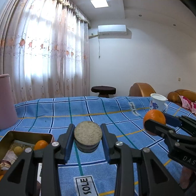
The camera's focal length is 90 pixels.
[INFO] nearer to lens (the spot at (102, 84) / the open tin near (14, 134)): the open tin near (14, 134)
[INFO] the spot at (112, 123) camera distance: 0.34 m
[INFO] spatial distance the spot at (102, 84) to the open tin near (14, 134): 2.51 m
